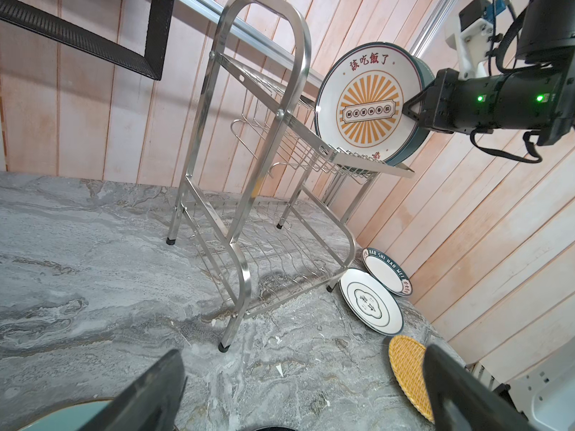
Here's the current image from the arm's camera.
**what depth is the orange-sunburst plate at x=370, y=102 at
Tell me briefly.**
44 cm, roughly.

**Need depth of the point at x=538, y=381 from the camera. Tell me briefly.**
35 cm, roughly.

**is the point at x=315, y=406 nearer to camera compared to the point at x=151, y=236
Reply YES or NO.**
YES.

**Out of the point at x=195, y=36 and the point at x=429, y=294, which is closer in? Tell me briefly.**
The point at x=195, y=36, by the look of it.

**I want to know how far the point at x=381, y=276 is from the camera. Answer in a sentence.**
The depth is 77 cm.

